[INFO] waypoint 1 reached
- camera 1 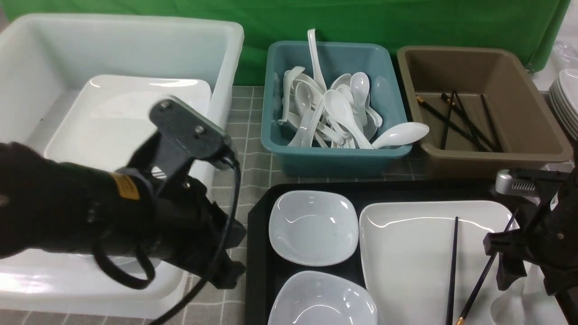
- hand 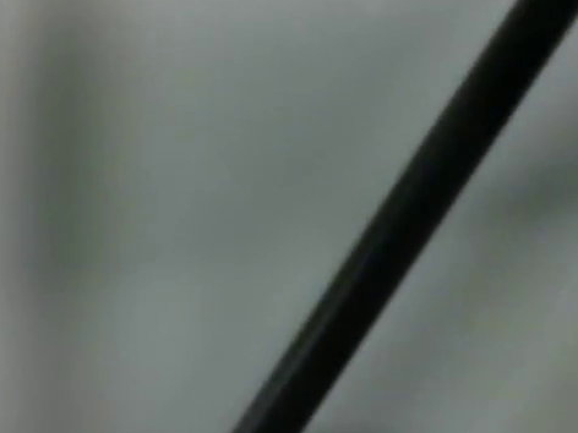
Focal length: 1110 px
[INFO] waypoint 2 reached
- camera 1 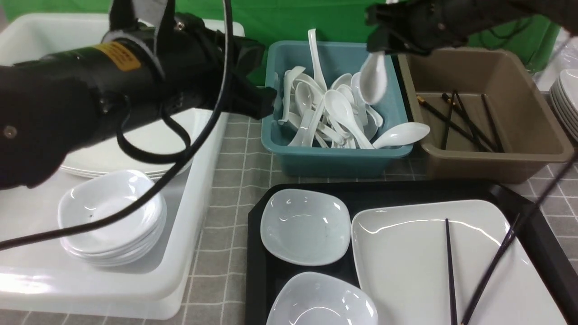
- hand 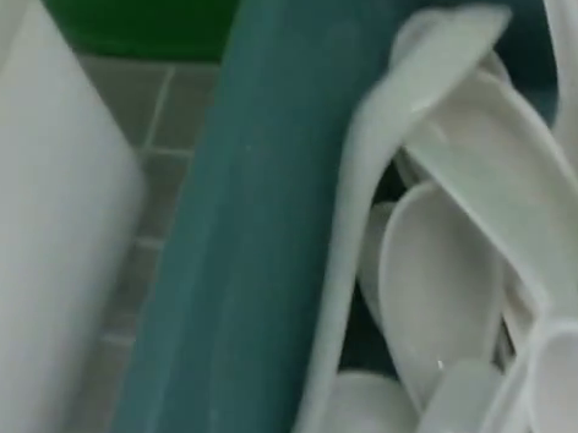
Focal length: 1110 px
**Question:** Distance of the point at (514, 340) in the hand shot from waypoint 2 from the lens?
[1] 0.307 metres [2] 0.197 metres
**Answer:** [1]

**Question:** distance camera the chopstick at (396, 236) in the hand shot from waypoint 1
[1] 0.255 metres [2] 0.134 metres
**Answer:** [2]

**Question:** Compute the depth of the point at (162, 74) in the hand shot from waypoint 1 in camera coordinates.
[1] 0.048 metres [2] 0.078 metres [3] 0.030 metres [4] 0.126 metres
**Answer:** [4]

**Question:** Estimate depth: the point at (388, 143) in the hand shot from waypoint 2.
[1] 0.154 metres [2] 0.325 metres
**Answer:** [2]

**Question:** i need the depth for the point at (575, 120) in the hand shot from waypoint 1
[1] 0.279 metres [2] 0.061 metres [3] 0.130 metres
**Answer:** [3]

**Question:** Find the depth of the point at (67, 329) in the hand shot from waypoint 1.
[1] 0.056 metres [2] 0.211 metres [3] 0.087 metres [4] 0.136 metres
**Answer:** [4]

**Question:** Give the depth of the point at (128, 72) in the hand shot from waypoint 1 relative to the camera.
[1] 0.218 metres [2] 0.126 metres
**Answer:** [2]

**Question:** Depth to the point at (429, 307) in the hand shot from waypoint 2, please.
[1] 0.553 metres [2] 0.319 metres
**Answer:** [2]

